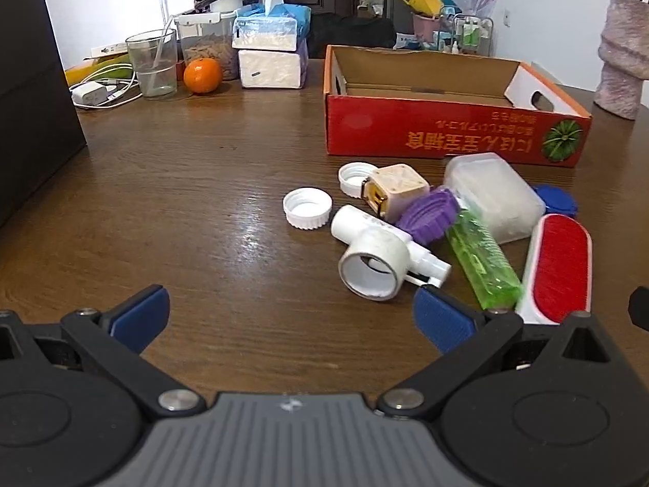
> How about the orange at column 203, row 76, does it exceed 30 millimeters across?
Yes
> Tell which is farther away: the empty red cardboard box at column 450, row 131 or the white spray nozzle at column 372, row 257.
It would be the empty red cardboard box.
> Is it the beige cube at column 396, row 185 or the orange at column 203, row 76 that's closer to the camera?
The closer one is the beige cube.
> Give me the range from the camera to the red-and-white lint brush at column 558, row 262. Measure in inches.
I'd say 9.2 inches.
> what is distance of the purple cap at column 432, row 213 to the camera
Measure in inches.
The purple cap at column 432, row 213 sits about 11.1 inches away.
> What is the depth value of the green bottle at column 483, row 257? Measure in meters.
It's roughly 0.249 meters from the lens.
